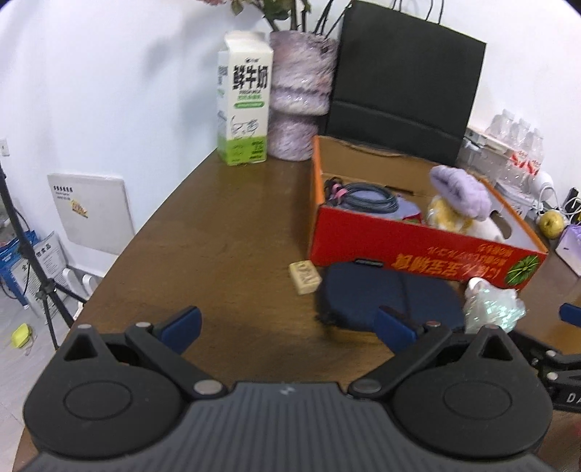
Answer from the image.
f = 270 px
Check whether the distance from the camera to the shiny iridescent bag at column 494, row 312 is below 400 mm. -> yes
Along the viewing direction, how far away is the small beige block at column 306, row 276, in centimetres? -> approx. 24.8 cm
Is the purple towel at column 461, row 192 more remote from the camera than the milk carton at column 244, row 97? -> no
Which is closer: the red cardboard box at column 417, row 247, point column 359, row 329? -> point column 359, row 329
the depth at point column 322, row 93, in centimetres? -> approx. 40.9 cm
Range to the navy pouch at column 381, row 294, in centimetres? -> approx. 21.6 cm
